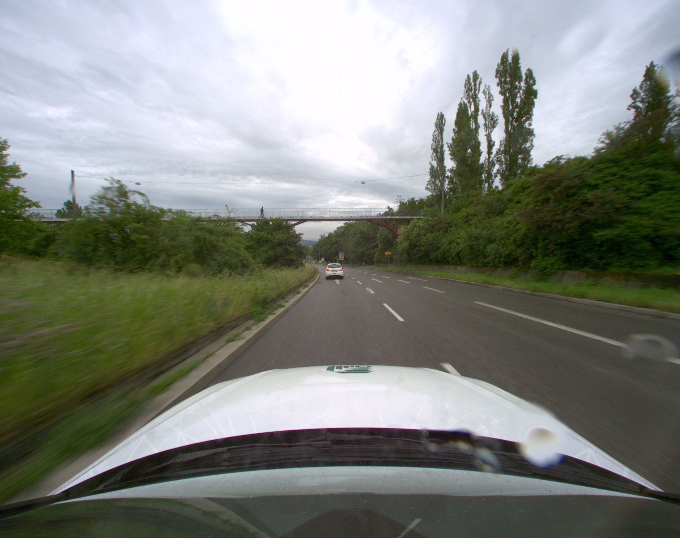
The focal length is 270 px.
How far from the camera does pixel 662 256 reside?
31.5 feet

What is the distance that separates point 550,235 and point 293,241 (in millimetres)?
17299

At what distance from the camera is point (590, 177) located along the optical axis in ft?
37.0

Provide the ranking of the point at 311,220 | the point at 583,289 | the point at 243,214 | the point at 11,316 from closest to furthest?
the point at 11,316 < the point at 583,289 < the point at 243,214 < the point at 311,220

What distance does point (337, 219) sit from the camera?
42.1m

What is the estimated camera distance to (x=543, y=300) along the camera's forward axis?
967cm

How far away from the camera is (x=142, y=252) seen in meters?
10.5

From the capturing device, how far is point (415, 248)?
107 feet

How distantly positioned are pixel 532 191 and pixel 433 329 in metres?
10.8

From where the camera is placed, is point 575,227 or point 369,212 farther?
point 369,212

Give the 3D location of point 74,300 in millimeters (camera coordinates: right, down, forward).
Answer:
(-4612, 526, 4856)

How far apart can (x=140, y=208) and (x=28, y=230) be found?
25984 mm

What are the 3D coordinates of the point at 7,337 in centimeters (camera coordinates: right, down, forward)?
(-324, 66, 274)

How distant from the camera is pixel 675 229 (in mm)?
9053

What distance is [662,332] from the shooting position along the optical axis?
5361 millimetres

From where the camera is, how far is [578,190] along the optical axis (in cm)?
1134

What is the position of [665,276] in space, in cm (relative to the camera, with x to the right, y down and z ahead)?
(1044, 22, 855)

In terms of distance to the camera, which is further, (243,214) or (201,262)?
(243,214)

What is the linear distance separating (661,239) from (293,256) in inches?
773

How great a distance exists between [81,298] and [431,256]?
27833 millimetres

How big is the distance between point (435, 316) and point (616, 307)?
554cm

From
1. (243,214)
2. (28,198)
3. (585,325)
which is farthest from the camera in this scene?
(243,214)

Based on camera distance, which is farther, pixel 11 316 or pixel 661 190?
pixel 661 190
